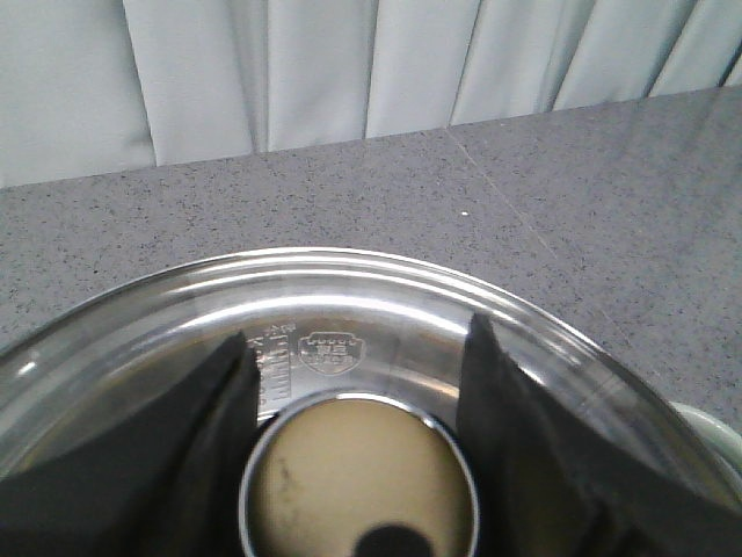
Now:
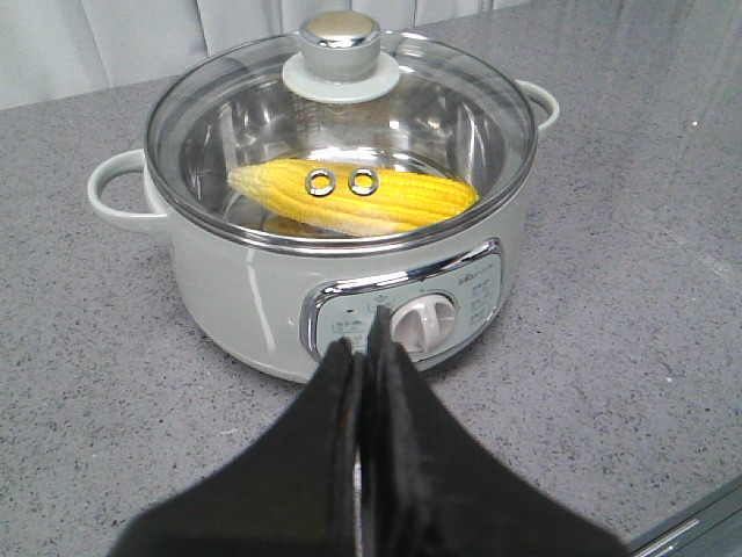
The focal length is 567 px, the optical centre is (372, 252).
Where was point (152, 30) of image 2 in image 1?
[65, 115]
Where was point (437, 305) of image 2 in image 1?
out of view
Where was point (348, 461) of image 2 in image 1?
on the gripper
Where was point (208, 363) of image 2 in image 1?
out of view
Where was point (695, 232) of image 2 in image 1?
out of view
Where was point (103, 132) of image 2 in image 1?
out of view
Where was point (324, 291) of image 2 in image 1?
out of view
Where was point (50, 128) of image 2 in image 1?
out of view
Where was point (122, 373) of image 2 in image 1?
out of view
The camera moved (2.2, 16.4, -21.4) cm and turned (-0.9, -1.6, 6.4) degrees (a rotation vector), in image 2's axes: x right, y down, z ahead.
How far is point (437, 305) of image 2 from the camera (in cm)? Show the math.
Match in image 1: out of view, so can't triangulate
Depth ≈ 30.1 cm
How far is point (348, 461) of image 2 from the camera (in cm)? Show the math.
Match in image 1: it moves with the camera, so can't triangulate
Depth ≈ 8.6 cm
